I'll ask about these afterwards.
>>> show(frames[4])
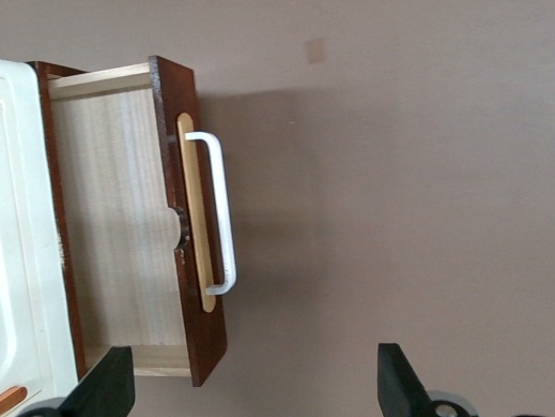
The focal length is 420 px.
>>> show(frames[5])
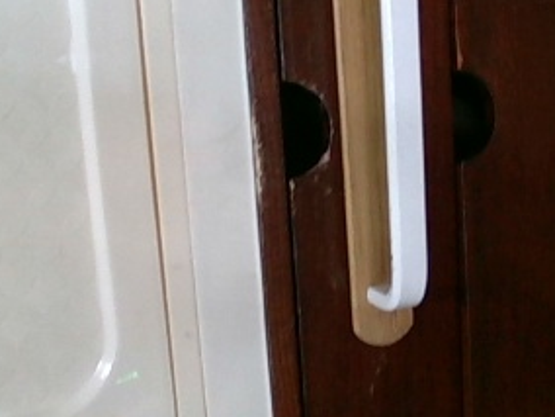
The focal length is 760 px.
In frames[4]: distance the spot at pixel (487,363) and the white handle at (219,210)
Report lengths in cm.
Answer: 38.9 centimeters
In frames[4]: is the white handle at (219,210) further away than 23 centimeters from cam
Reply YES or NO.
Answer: YES
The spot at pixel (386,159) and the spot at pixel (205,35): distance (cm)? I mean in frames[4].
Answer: 28.5 centimeters
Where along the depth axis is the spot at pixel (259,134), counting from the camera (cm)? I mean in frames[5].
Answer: 30.4 centimeters
